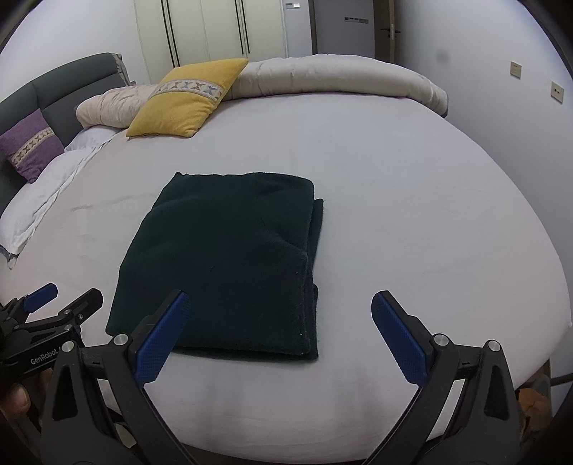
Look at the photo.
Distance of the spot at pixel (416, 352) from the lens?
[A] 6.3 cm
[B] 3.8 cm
[A]
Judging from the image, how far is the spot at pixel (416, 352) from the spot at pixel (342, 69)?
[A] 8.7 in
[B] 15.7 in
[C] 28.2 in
[C]
